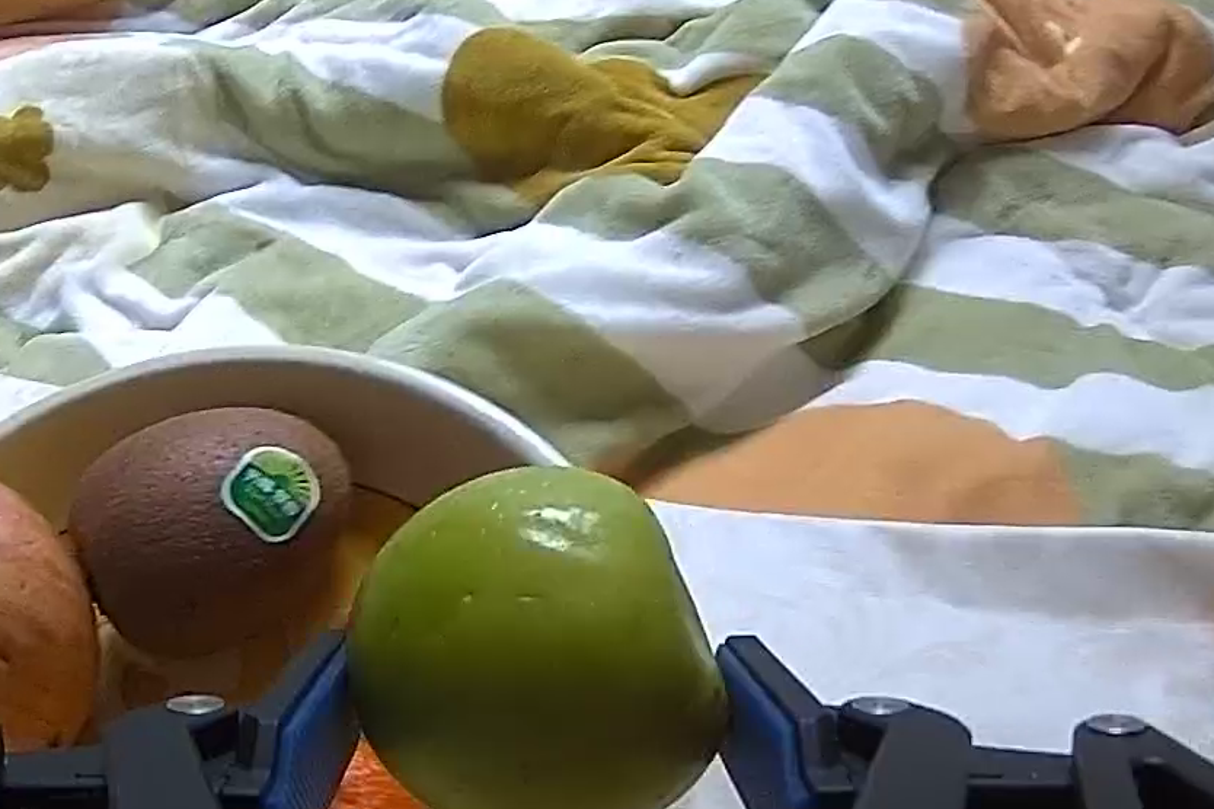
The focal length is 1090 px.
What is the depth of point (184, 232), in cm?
61.7
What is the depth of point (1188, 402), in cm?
43.0
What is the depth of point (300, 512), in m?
0.217
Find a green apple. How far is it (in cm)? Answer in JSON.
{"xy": [534, 675], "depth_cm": 11.4}
